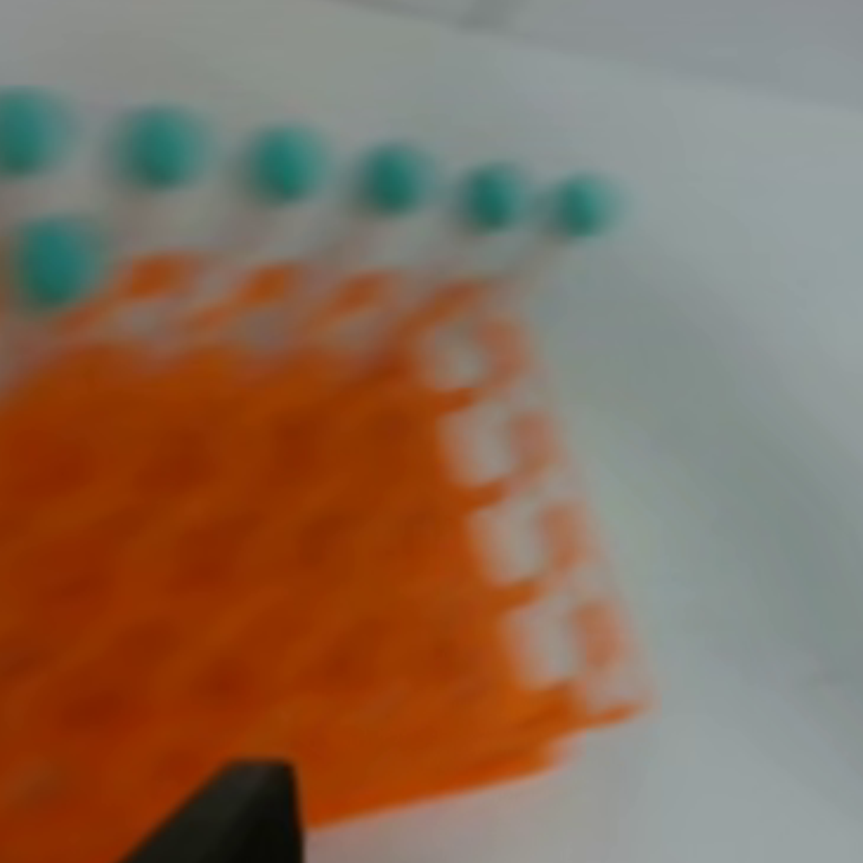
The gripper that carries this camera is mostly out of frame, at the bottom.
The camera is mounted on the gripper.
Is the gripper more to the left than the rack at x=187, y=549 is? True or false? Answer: false
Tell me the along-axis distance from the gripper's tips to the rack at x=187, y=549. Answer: The rack at x=187, y=549: 27.4 centimetres.
